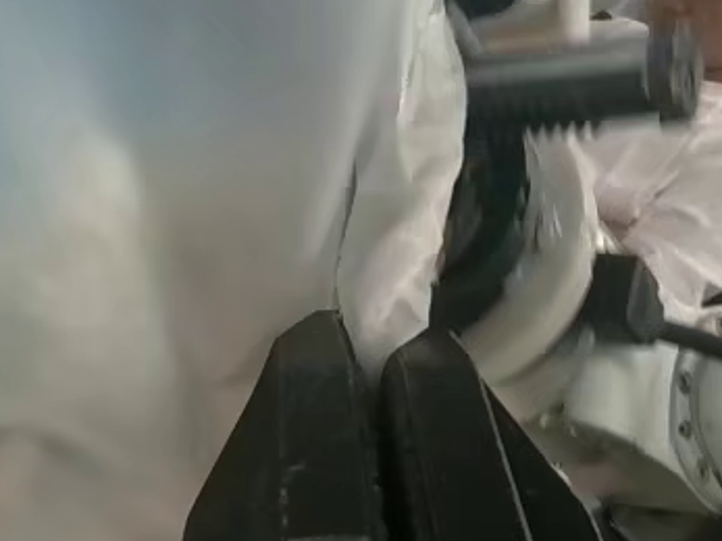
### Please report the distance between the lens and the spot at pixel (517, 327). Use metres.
~0.152 meters.

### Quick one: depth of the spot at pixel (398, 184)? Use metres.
~0.086 meters.

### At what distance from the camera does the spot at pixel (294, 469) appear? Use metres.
~0.067 meters.

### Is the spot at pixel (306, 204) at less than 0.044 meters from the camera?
No.

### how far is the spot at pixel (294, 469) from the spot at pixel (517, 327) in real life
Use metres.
~0.091 meters.

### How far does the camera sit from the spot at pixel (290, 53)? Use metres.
~0.085 meters.

